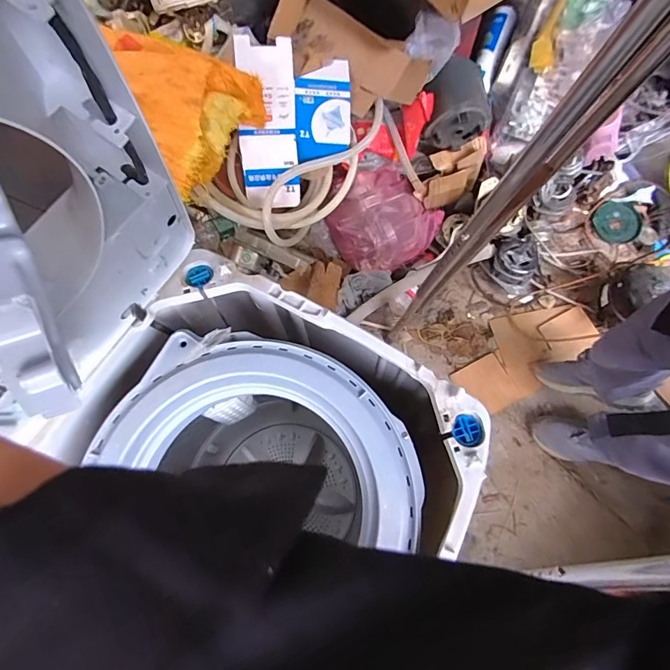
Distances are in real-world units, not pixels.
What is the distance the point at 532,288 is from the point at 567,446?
441mm

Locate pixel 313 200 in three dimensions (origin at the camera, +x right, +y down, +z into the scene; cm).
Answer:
(-5.6, -35.1, 111.7)

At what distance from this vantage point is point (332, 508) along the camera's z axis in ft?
2.643

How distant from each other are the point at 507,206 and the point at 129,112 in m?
1.106

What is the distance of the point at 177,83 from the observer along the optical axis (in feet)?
2.938

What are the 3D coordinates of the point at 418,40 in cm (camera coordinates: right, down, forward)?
(20.2, -71.6, 103.5)

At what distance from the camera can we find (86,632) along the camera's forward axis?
0.073m

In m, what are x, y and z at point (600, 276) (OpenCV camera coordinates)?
(0.749, -0.164, 1.206)

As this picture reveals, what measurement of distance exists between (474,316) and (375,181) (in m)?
0.470

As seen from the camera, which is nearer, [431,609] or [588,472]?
[431,609]

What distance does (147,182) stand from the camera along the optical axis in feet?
1.307

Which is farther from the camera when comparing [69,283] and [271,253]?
[271,253]

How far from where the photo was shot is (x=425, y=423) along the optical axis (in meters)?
1.184

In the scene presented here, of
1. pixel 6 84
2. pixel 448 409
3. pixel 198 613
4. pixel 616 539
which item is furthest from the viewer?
pixel 616 539

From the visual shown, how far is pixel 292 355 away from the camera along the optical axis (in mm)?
531

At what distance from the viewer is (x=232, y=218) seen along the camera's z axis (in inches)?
42.28

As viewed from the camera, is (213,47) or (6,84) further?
(213,47)

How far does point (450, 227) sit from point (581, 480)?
745mm

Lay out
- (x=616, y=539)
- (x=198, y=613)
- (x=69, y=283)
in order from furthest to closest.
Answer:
(x=616, y=539), (x=69, y=283), (x=198, y=613)

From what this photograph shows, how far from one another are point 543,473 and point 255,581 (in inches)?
46.58

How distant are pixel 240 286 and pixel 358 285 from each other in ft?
2.184

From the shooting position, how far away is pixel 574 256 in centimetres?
126.1

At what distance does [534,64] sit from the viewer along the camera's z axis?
1093 mm
